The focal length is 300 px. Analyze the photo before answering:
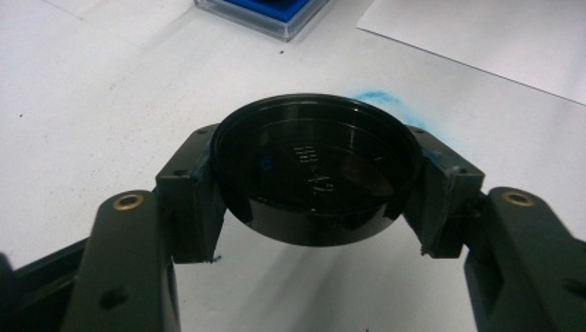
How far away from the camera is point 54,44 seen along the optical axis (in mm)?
219

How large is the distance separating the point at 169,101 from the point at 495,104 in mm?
189

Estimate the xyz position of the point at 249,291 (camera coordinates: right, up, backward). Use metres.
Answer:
(-0.018, -0.053, -0.126)

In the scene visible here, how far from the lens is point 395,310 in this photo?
0.119 m

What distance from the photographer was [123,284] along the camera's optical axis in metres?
0.047

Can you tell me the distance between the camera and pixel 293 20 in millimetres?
196

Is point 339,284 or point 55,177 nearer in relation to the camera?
point 339,284

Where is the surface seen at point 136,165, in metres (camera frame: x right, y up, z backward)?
(-0.085, 0.001, -0.161)

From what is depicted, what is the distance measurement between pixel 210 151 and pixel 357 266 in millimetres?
84

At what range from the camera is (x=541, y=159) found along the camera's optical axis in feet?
0.481

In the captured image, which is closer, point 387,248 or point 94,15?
point 387,248

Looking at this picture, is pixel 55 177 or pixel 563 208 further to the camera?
pixel 55 177

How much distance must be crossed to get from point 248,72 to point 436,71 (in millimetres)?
115

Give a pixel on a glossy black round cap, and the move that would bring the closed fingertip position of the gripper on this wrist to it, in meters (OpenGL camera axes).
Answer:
[315, 168], offset (0.002, -0.005, 0.019)

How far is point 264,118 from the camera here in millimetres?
90

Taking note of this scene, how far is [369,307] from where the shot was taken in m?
0.120

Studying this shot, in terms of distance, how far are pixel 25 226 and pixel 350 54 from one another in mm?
202

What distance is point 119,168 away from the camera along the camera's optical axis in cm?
16.1
